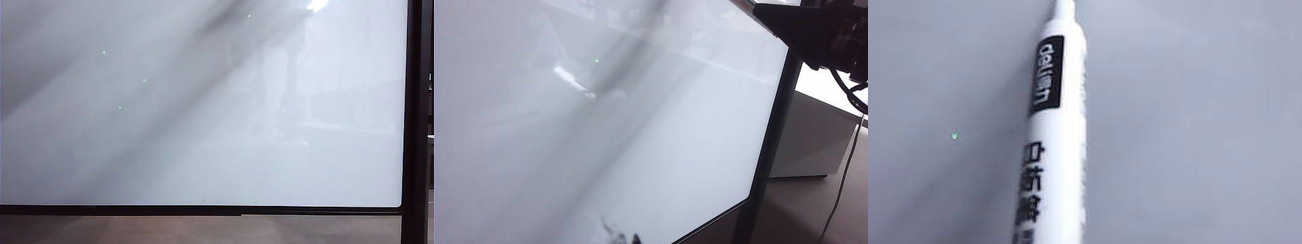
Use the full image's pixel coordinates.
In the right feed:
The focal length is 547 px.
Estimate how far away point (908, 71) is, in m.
0.202
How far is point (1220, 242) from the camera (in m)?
0.189
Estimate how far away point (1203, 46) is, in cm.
17.3
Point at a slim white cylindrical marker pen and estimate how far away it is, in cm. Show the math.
Pixel: (1045, 181)
Opposite edges: (1021, 175), (1084, 183)
Size in pixels = sqrt((1084 - 1021)^2 + (183 - 175)^2) = 64 px
Real size: about 1.4 cm
Depth = focal length * real size / size in pixels = 547 * 1.4 / 64 = 12.0 cm
